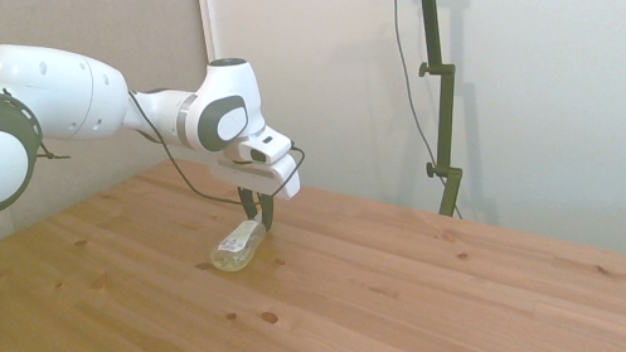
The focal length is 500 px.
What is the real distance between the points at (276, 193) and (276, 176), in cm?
4.1
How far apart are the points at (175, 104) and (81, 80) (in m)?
0.24
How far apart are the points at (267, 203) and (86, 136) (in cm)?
42.8
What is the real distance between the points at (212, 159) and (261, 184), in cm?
12.2
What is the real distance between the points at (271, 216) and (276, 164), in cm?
15.7
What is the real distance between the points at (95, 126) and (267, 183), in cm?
38.1
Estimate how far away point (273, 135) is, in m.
0.88
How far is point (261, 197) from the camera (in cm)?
92.8
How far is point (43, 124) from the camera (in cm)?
55.4
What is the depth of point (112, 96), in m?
0.61
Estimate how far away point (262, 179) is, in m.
0.89
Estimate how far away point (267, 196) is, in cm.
92.4
